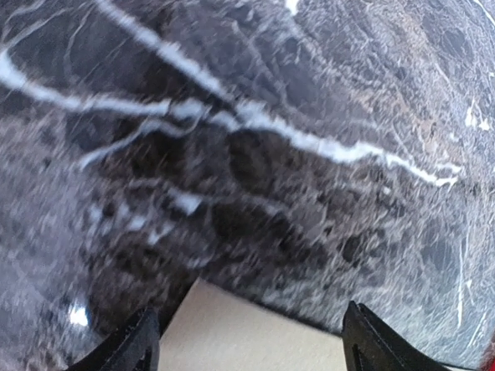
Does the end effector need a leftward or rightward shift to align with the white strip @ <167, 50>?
Left

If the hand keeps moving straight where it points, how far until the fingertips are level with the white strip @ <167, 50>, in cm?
4.3 cm

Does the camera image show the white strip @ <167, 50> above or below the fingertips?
Above

